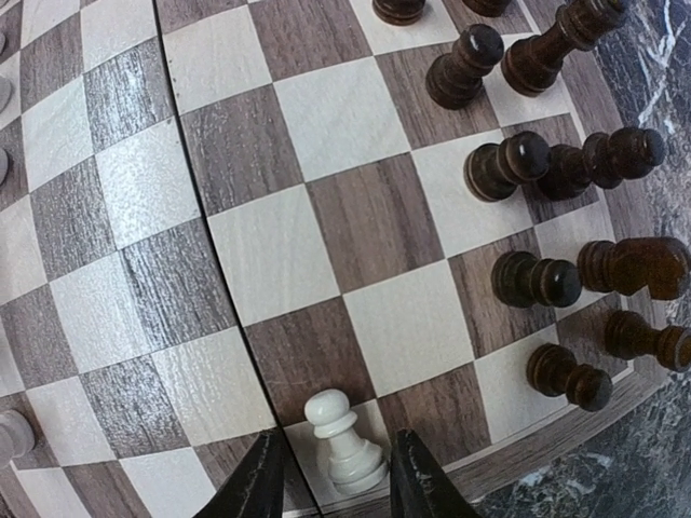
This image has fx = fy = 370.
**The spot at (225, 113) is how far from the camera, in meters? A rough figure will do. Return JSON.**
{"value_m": 0.09}

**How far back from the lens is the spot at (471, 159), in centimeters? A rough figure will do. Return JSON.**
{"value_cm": 9}

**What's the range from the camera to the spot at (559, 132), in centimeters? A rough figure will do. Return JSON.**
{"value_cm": 10}

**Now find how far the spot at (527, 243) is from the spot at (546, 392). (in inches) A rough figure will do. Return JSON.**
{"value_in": 2}

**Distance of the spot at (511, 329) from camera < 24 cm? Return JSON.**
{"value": true}

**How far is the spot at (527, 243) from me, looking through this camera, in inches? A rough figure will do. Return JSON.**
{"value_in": 4}

